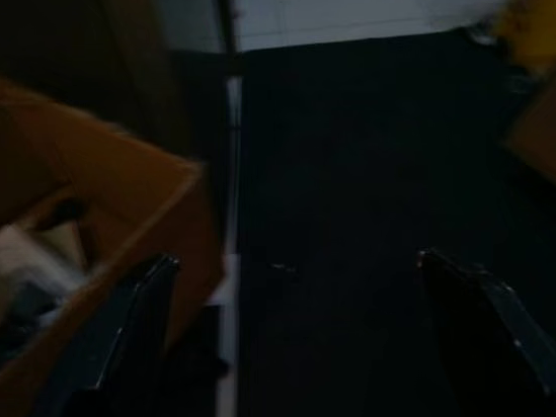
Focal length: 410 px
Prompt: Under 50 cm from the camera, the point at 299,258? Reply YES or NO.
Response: NO.

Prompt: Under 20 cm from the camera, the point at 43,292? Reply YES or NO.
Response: NO.

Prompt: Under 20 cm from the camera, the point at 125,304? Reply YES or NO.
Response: YES.

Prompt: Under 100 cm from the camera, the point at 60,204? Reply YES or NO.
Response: YES.

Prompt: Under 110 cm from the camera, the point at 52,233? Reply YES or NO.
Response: YES.

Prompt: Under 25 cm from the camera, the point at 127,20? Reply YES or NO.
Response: NO.

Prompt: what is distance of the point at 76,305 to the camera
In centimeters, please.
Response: 27.2 cm.

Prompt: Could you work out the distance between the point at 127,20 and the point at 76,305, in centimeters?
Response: 38.7 cm.

